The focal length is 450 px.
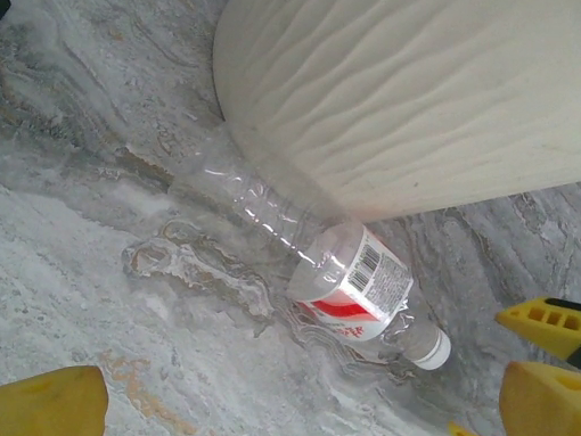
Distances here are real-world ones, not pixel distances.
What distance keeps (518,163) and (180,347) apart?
207 mm

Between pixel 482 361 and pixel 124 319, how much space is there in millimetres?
327

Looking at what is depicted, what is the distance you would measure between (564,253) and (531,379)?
0.544 metres

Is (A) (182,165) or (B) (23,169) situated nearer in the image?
(B) (23,169)

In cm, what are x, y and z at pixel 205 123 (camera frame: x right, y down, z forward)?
(-5.8, -6.4, 30.5)

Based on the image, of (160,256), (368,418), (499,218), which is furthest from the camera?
(499,218)

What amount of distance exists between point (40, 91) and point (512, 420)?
0.891 ft

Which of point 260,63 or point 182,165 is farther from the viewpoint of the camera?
point 182,165

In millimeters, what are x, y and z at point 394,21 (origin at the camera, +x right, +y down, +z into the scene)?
(42, -80, 181)

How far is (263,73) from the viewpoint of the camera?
0.846 ft

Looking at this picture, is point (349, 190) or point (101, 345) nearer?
point (101, 345)

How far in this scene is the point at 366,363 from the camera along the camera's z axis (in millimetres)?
338

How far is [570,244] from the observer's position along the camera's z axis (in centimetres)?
55.1

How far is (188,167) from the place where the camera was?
0.956 ft

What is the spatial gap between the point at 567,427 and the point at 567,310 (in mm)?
281

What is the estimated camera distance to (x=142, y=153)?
27.7cm

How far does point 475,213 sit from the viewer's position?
0.454 m

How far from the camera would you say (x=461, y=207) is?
443 millimetres

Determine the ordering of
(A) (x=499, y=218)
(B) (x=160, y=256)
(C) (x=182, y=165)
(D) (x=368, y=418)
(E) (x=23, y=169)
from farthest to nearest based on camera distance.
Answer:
(A) (x=499, y=218) > (D) (x=368, y=418) > (C) (x=182, y=165) > (B) (x=160, y=256) > (E) (x=23, y=169)

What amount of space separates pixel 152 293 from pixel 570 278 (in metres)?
0.502

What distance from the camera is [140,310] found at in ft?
0.843

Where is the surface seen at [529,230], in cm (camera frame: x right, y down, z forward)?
(27.3, 1.4, 50.5)

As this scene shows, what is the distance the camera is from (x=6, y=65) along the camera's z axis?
9.64 inches
